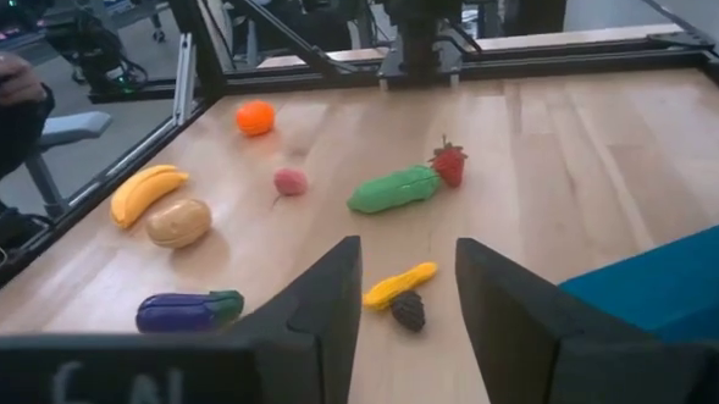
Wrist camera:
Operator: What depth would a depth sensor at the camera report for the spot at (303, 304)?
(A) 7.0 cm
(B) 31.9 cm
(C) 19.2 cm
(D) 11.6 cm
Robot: (A)
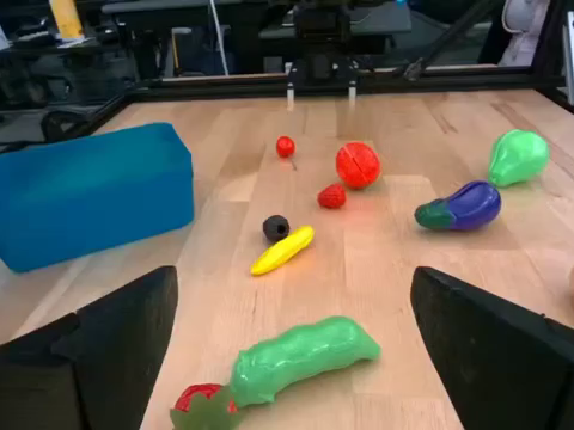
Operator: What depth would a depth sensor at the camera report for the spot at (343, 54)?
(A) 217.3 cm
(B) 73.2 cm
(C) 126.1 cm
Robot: (B)
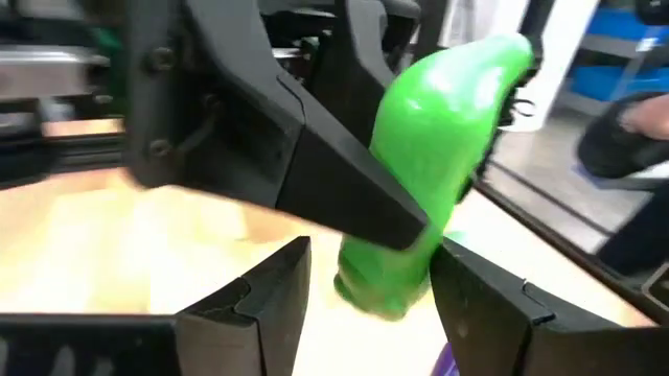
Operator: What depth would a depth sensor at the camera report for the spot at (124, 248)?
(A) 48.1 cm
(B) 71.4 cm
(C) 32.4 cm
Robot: (C)
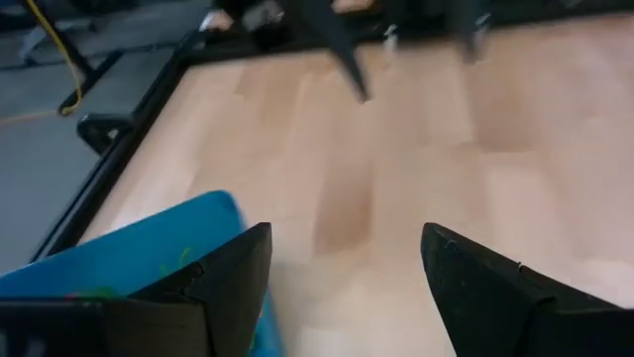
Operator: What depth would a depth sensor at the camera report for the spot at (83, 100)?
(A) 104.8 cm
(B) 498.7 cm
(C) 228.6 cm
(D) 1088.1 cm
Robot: (C)
